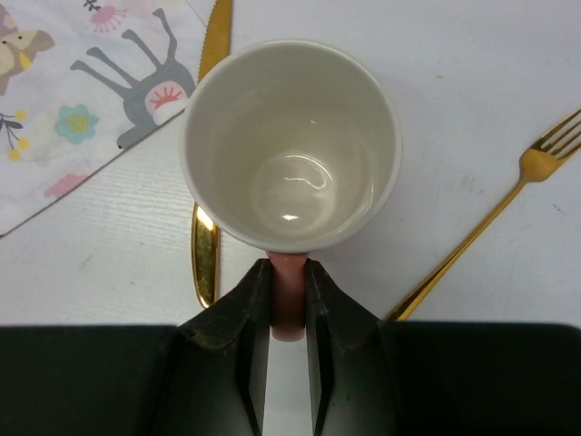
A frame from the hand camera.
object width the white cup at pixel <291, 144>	7.5 cm.
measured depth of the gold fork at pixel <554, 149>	24.0 cm.
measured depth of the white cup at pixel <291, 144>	17.4 cm.
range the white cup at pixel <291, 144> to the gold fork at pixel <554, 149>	19.2 cm.
